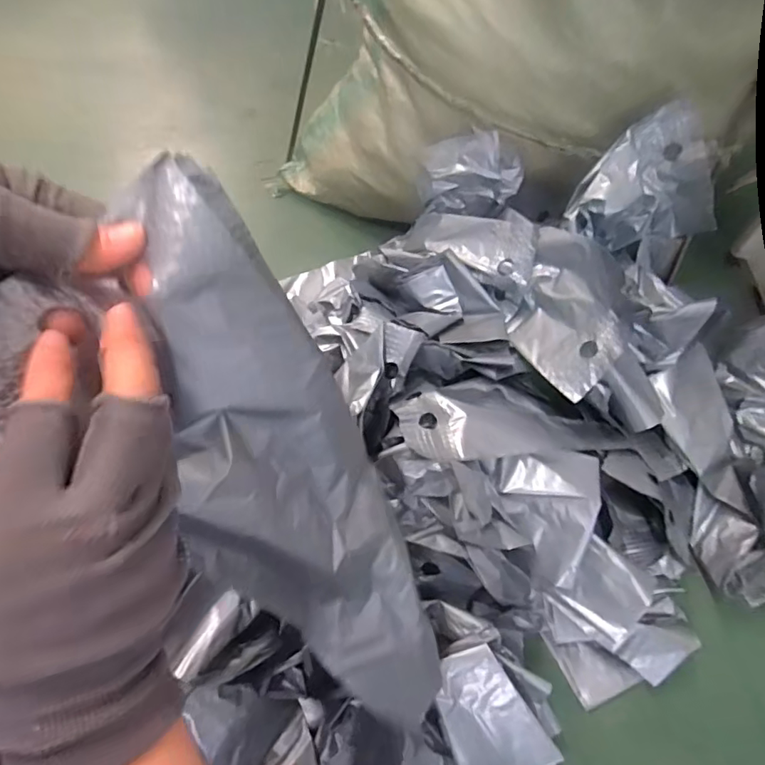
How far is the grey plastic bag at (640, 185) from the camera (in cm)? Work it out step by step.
Edges: (564, 213), (714, 213)
Actual size ≈ 16.1 cm
Size in the image = 714 - 564 = 150 px
Focal length ≈ 540 px
Distance = focal length * actual size / size in the image = 540 * 16.1 / 150 = 58.0 cm
